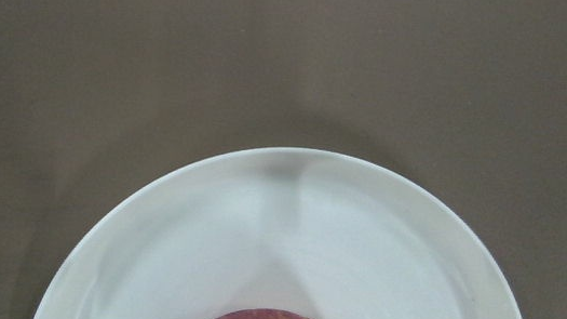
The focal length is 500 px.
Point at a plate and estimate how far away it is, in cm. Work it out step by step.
Pixel: (146, 265)
Edge pixels: (73, 249), (486, 249)
Size in pixels = 486 - 73 = 413 px
Actual size: about 14.5 cm
Depth = focal length * actual size / size in pixels = 500 * 14.5 / 413 = 17.6 cm
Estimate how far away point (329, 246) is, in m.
0.192
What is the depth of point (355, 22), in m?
0.196
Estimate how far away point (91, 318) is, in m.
0.187
